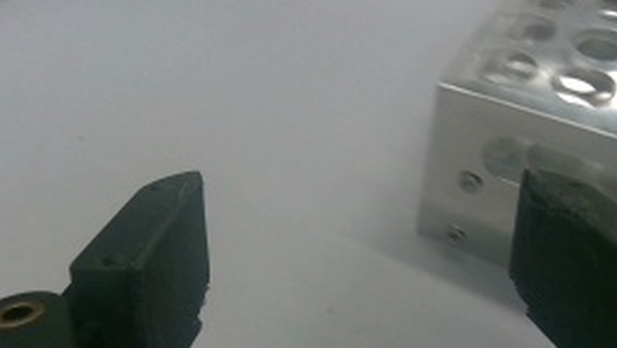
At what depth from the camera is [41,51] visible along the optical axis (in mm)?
317

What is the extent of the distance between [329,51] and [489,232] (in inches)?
6.03

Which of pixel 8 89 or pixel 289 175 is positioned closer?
pixel 289 175

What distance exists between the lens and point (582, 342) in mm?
79

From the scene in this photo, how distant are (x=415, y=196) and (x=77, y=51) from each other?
221 millimetres

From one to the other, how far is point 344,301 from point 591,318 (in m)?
0.119

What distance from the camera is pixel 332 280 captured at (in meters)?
0.196

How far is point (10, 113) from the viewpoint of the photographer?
0.278 m

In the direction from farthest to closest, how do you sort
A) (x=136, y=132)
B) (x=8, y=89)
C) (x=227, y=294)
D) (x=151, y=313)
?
(x=8, y=89), (x=136, y=132), (x=227, y=294), (x=151, y=313)

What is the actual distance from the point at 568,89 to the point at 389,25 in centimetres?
17.4

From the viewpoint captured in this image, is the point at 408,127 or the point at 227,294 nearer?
the point at 227,294

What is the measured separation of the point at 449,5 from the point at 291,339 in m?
0.231

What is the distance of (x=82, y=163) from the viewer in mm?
249

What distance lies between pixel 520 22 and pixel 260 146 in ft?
0.408

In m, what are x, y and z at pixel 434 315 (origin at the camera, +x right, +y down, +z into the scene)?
(0.045, 0.051, 0.182)

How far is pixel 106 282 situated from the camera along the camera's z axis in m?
0.070

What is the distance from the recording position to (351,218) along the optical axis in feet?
0.706

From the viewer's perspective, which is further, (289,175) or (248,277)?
(289,175)

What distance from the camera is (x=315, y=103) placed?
26.7cm

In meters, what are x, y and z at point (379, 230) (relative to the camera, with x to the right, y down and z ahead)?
(0.029, 0.023, 0.210)

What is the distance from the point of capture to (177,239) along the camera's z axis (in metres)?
0.084

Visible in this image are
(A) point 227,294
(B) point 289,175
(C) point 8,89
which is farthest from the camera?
(C) point 8,89

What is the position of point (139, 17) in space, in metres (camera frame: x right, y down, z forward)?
(-0.106, -0.097, 0.335)
